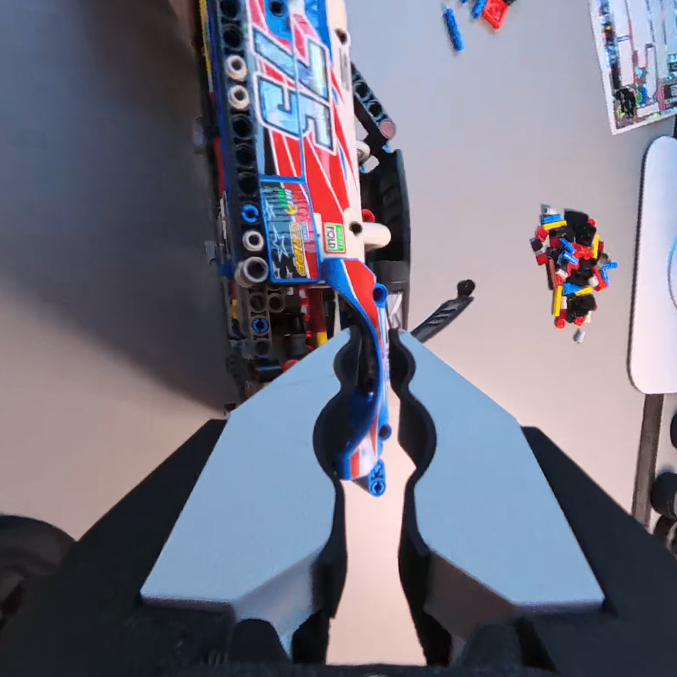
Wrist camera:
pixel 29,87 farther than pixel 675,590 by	174 mm
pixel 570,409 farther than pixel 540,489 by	292 mm
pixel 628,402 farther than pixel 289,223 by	246 mm
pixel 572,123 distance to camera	363 mm
